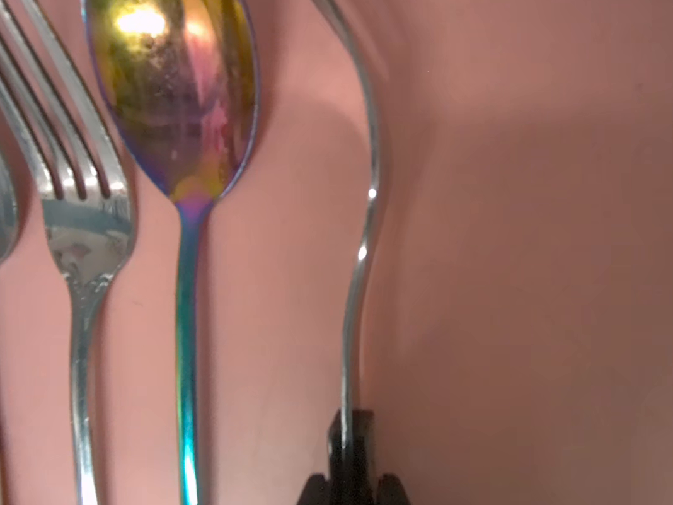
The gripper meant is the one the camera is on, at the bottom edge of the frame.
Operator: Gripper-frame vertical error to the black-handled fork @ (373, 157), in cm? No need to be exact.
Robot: up 6 centimeters
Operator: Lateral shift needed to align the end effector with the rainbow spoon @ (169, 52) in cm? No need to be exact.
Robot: left 4 centimeters
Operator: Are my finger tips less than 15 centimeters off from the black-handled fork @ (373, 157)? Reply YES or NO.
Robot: YES
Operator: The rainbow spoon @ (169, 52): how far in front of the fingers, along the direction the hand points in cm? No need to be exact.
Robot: approx. 3 centimeters
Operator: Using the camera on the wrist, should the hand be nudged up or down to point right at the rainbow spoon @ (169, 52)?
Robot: up
